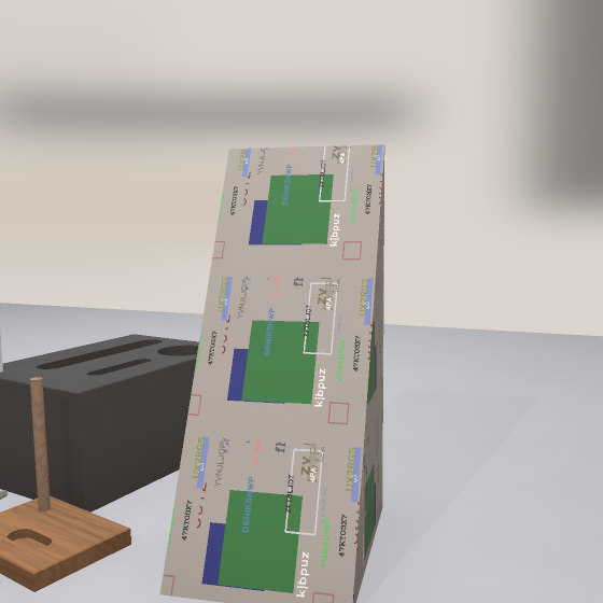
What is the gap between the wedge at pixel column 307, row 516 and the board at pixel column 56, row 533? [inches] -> 1.2 inches
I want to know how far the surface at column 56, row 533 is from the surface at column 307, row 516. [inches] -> 4.7 inches
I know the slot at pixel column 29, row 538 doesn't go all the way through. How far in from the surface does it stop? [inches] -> 0.2 inches
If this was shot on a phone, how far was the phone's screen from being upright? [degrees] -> 8 deg
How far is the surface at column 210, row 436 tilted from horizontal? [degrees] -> 61 deg
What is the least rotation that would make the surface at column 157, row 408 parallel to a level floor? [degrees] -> 90 deg
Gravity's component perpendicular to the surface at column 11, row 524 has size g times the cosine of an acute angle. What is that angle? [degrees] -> 1 deg
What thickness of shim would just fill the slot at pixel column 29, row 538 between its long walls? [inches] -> 0.4 inches
